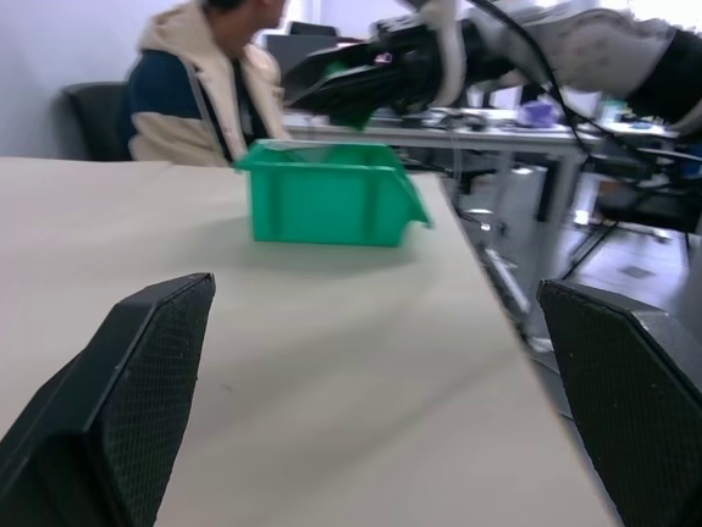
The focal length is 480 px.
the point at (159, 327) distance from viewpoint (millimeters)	72
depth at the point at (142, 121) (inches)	35
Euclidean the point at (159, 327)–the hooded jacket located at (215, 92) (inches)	36
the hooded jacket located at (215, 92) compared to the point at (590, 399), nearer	point at (590, 399)
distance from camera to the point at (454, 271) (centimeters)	43
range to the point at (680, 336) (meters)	0.07
